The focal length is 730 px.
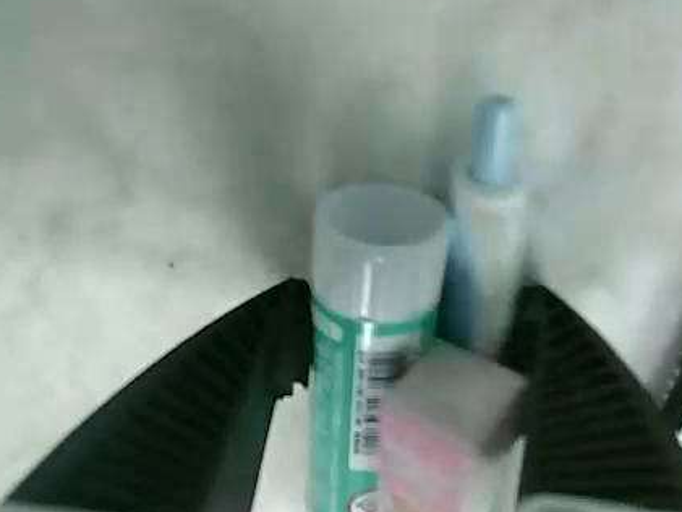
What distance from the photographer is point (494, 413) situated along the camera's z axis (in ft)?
0.349

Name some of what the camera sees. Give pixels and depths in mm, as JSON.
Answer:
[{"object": "glue stick", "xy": [366, 307], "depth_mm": 109}]

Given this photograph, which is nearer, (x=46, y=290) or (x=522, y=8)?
(x=522, y=8)

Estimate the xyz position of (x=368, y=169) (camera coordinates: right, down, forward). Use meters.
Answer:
(0.004, -0.014, 0.117)

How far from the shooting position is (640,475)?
0.085 metres

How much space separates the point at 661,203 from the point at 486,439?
4.6 cm

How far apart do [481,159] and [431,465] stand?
0.046 metres

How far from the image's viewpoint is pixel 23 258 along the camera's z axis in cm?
13.5

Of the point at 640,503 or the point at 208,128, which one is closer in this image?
the point at 640,503

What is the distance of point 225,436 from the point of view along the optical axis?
0.315ft

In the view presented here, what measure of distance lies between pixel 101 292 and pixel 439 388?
0.217ft

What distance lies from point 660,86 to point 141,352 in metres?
0.103

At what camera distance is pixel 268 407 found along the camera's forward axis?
11.7cm

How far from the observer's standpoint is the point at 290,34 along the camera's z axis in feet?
0.349

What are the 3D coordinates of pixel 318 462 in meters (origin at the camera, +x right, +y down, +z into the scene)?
(-0.004, 0.036, 0.129)

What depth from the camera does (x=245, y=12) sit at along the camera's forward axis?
105 millimetres

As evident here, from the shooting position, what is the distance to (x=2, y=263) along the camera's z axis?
0.446ft
